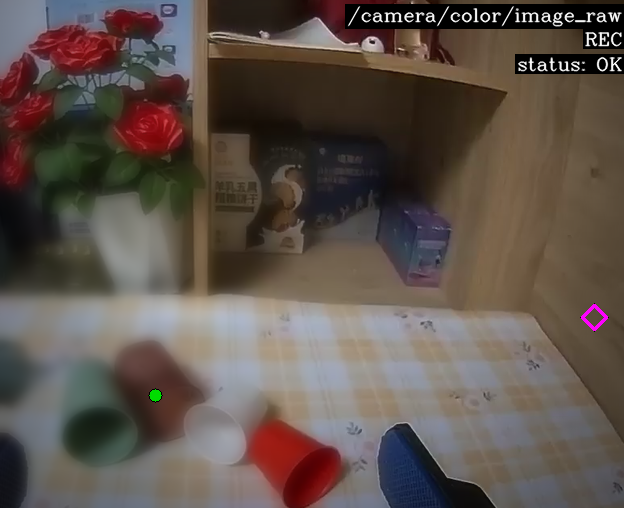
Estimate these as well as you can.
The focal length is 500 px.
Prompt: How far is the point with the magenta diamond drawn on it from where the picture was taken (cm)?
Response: 63.2 centimetres.

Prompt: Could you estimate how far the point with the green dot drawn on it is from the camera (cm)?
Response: Somewhere near 43.5 centimetres.

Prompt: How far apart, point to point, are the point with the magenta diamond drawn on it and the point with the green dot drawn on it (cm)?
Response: 59.4 centimetres or so.

